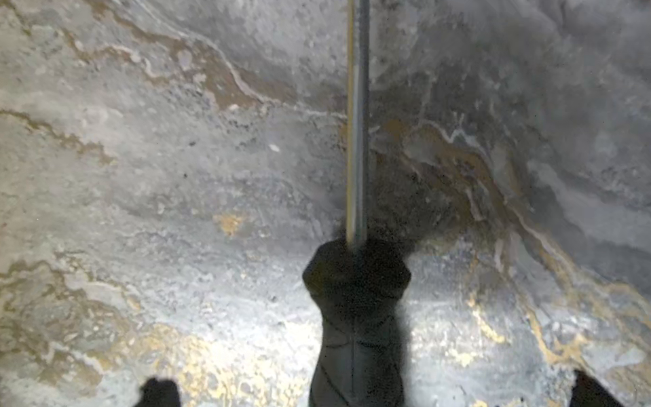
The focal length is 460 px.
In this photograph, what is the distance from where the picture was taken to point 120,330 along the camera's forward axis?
6.74 inches

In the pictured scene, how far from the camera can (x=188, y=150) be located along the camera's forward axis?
5.92 inches

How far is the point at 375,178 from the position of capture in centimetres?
13.7

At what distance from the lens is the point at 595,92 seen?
0.377 ft

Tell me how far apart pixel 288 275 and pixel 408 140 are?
56 mm

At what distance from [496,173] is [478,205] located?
0.010m

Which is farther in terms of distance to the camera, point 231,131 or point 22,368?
point 22,368

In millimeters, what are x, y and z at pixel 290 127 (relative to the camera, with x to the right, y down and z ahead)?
(-10, -22, 140)

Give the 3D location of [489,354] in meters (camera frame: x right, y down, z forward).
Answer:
(0.051, 0.043, 0.140)

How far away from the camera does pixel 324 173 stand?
141 mm

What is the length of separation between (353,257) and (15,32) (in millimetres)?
131

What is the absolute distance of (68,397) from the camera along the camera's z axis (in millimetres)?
183

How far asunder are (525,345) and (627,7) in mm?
95

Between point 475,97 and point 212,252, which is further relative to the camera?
point 212,252

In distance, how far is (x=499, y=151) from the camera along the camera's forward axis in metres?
0.125

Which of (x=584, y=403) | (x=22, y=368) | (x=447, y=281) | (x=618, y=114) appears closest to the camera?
(x=584, y=403)

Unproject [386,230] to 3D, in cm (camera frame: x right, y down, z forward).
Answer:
(1.9, 0.7, 14.0)

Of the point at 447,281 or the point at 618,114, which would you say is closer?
the point at 618,114

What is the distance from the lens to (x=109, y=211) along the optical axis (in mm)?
162

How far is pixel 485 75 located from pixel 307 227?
6.9 centimetres

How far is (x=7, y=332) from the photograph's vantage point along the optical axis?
0.602 feet

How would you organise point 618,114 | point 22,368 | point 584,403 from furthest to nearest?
point 22,368, point 618,114, point 584,403

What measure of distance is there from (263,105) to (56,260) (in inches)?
3.58
